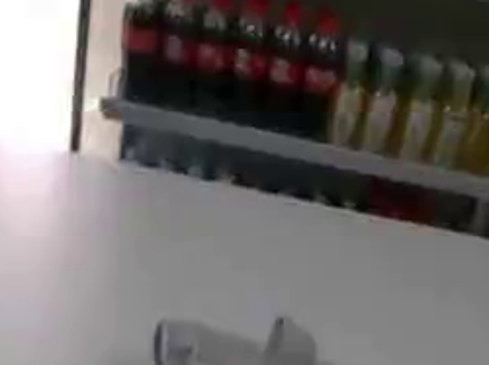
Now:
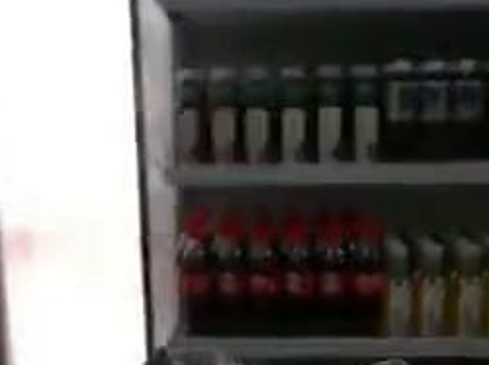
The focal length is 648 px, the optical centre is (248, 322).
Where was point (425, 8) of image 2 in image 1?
out of view
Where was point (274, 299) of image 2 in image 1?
[219, 75]
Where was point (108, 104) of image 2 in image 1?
out of view
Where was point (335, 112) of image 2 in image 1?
out of view
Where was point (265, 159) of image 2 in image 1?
out of view
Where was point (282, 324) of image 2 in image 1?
[223, 107]
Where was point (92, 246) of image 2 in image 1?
[51, 7]
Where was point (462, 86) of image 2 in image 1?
out of view
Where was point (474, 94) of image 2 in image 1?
out of view
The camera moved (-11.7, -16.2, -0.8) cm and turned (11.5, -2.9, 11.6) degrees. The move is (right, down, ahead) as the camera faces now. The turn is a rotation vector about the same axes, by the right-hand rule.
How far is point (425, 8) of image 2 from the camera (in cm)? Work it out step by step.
Match in image 1: out of view, so can't triangulate
Depth by eye ≈ 127.1 cm
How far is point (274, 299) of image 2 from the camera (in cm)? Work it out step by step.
Match in image 1: (219, 75)
Lens distortion: small
Without the rotation = (219, 75) rotated by (-11.5, 2.9, -11.6) degrees = (219, 222)
Parallax in y = 222 - 299 = -77 px
Pixels from centre = 222 - 322 = -100 px
Depth = (focal length · move down - pixels from centre · move ahead) / parallax = (648 · (-16.2) - (-100) · (-0.8)) / (-77) = (-10497.6 - 80) / (-77) = -10577.6 / (-77) = 137.4 cm
